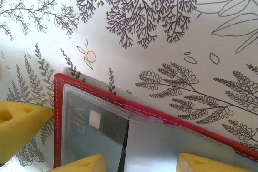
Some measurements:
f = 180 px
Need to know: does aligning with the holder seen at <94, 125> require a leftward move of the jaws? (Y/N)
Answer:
Y
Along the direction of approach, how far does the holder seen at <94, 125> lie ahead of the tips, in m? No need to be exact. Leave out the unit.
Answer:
0.03
